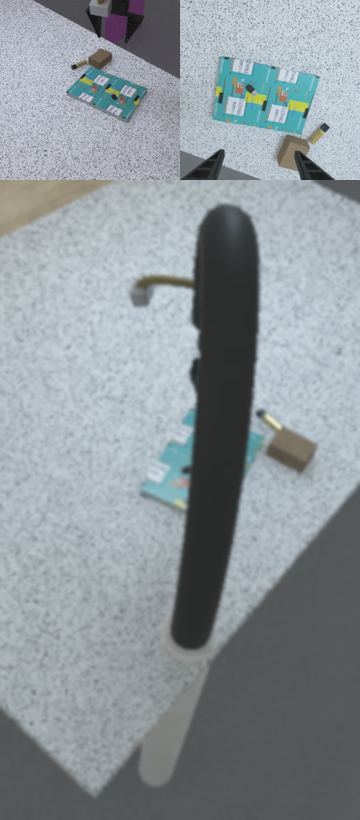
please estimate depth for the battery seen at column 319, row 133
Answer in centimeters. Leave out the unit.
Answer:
40.9
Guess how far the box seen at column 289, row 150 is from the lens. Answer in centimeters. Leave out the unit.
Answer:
39.2
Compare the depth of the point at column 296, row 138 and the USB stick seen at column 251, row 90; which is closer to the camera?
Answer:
USB stick seen at column 251, row 90
